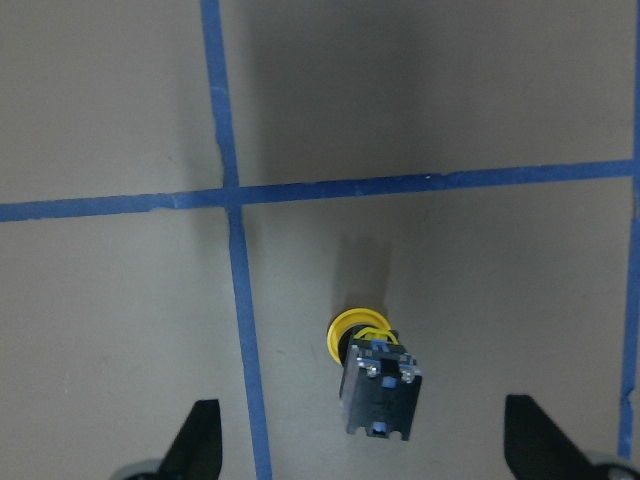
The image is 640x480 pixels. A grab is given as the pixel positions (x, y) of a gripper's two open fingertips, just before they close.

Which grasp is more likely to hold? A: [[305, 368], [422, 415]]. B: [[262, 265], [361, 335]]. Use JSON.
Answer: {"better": "A", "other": "finger_hits_object"}

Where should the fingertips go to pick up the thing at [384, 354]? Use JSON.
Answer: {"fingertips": [[305, 363], [436, 382]]}

